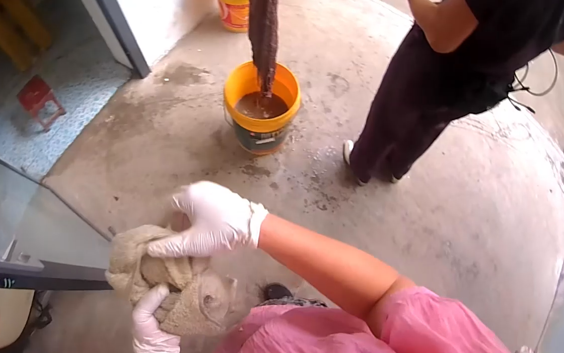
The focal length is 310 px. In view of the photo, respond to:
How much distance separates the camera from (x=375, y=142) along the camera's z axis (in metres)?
1.256

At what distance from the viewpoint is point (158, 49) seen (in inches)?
62.14

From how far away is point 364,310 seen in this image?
32.9cm

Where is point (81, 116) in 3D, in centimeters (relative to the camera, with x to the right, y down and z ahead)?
(-111.9, -35.0, 146.3)

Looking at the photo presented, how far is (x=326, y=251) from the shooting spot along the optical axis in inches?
13.07

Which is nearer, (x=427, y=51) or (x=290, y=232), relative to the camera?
(x=290, y=232)

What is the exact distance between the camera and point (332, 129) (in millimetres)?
1615

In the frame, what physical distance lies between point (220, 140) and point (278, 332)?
1.233 metres

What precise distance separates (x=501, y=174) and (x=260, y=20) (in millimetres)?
1729

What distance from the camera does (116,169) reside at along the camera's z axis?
55.18 inches

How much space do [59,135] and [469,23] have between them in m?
1.884

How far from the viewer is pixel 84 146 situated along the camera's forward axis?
1436mm

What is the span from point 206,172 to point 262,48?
2.315 feet

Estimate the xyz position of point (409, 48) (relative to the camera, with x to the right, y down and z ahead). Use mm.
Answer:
(370, -347, 762)

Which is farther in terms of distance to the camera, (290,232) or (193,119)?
(193,119)

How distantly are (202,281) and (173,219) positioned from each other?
100mm

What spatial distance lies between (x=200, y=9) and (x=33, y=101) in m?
1.134

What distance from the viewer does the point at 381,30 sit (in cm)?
201.3

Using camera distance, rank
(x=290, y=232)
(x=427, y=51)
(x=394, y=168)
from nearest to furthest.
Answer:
(x=290, y=232) → (x=427, y=51) → (x=394, y=168)

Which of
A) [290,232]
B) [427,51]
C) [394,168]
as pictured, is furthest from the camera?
[394,168]

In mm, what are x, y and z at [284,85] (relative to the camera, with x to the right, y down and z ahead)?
(18, -362, 1210)

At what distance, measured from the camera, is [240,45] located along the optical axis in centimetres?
177.4

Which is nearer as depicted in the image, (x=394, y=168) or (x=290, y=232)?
(x=290, y=232)
